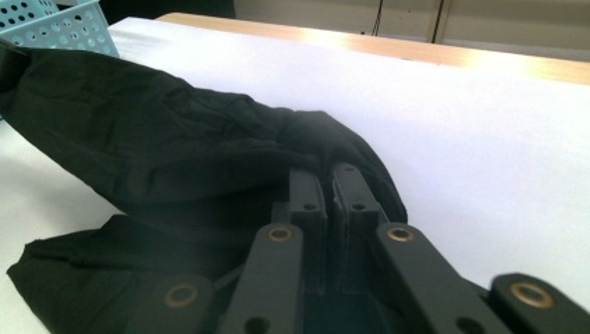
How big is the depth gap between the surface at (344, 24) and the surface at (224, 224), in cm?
130.0 centimetres

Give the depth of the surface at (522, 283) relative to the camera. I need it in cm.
5.5 centimetres

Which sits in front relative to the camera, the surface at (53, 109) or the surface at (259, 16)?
the surface at (53, 109)

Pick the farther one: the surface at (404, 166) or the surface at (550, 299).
the surface at (404, 166)

